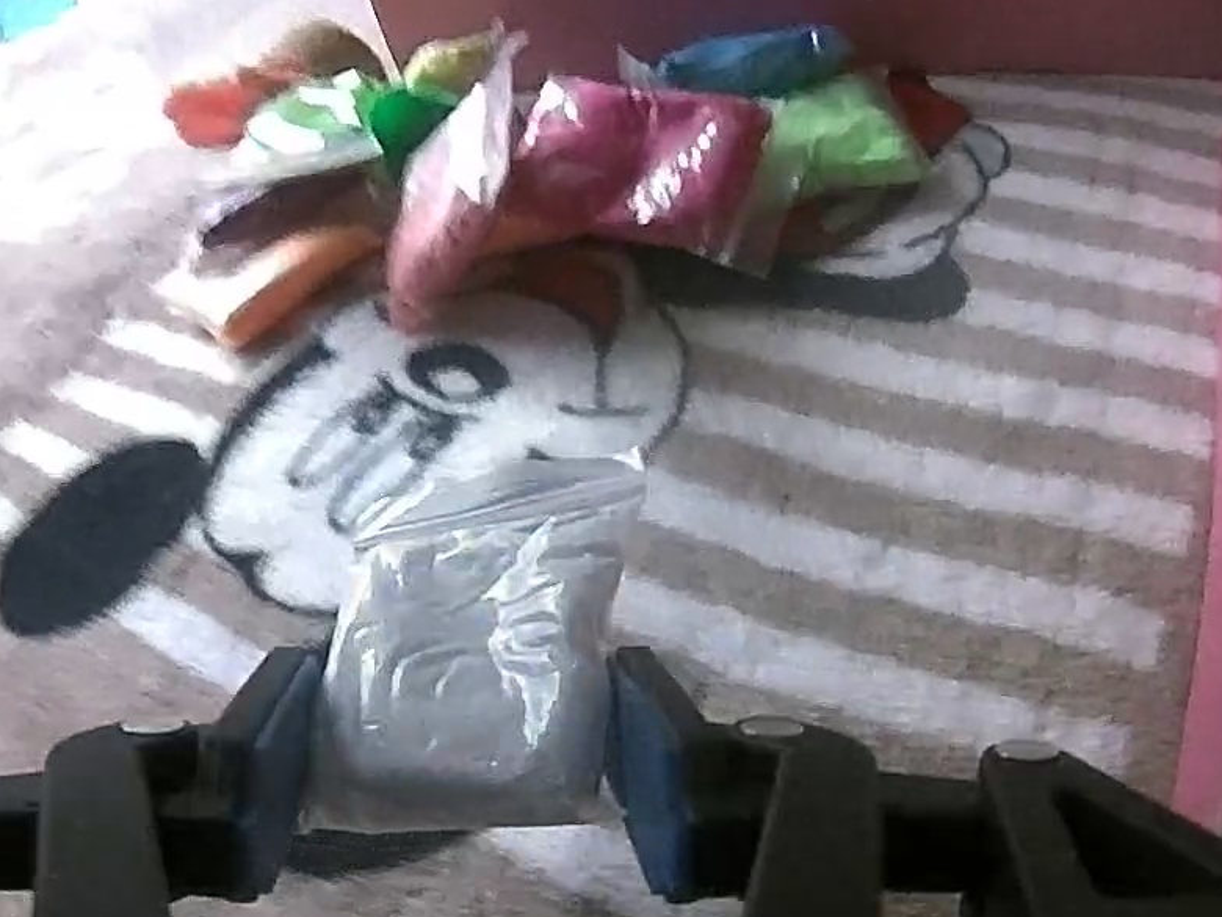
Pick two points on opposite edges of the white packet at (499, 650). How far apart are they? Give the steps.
Physical size ≈ 3.2 cm
Edges: (334, 628), (607, 665)
Apparent size = √((607 − 334)² + (665 − 628)²) = 275 px
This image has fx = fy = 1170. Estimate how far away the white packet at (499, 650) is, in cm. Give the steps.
Distance = focal length × physical size / apparent size = 1170 × 3.2 / 275 = 13.6 cm
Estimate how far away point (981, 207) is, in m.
0.254
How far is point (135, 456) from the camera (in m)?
0.293
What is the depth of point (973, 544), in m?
0.191
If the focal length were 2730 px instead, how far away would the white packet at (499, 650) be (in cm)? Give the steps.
Distance = focal length × physical size / apparent size = 2730 × 3.2 / 275 = 31.8 cm
